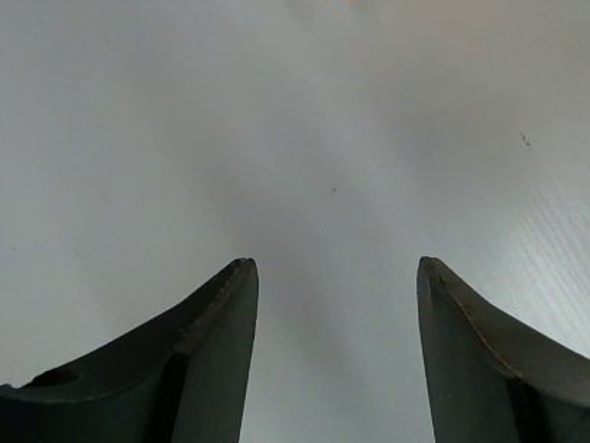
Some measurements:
Tell me how far into the scene the table at (x=151, y=113) sits, measured from the camera. Answer in a sentence.
The distance from the camera to the table at (x=151, y=113) is 0.281 m.
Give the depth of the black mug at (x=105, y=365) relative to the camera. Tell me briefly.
The camera can't see the black mug from here.
Find the distance between the spot at (x=5, y=52) and the camera. Answer in a sentence.
In this image, the depth of the spot at (x=5, y=52) is roughly 0.305 m.
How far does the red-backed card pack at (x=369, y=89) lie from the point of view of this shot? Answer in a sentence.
This image doesn't seem to have a red-backed card pack in it.
